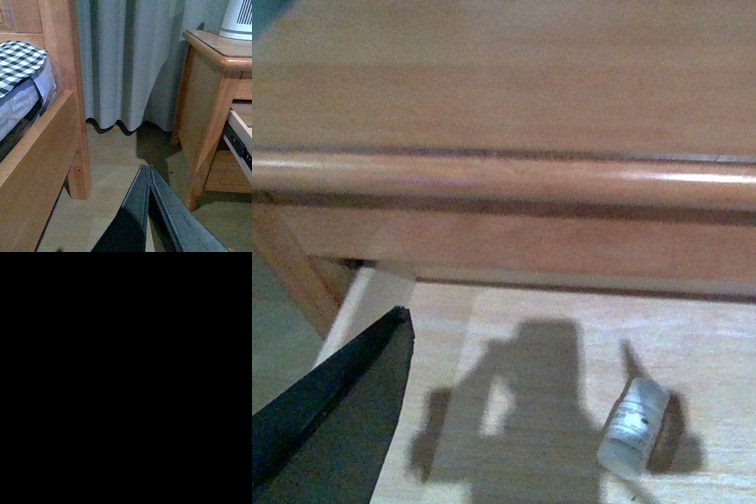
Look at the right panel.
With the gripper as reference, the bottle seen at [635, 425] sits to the right.
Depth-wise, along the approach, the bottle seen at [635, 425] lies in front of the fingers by 5.1 in.
